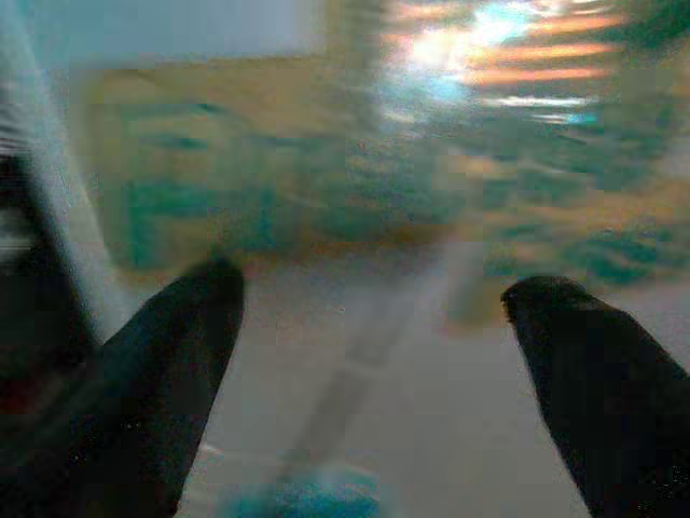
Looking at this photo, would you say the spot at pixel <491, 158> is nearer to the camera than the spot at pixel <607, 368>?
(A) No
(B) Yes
A
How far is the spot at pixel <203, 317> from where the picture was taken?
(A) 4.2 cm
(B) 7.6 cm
B
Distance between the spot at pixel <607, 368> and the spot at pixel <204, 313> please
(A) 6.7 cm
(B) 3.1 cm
A
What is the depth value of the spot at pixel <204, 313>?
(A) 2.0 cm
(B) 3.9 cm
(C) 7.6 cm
C
